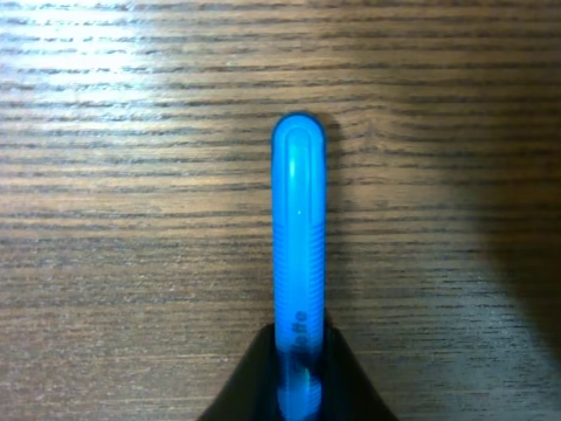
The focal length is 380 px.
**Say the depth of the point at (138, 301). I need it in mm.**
97 mm

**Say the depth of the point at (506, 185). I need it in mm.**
82 mm

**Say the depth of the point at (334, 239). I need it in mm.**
89 mm

